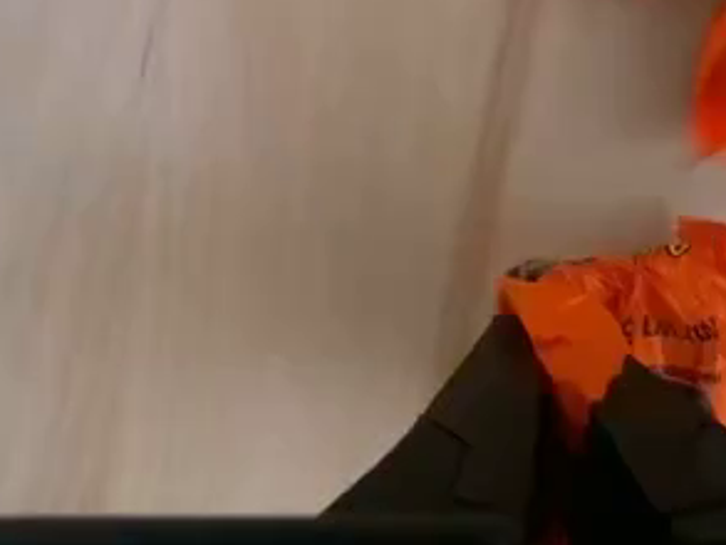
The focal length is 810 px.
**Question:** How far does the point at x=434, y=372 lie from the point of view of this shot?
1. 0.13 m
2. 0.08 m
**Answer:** 1

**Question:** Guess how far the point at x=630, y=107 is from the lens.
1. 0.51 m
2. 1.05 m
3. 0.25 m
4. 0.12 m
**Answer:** 4

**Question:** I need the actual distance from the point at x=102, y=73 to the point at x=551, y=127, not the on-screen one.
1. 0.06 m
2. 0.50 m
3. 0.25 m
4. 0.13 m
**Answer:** 1

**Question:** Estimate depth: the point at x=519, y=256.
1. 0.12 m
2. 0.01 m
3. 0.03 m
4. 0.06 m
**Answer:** 1

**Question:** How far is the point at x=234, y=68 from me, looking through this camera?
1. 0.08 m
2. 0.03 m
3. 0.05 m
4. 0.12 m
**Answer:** 4

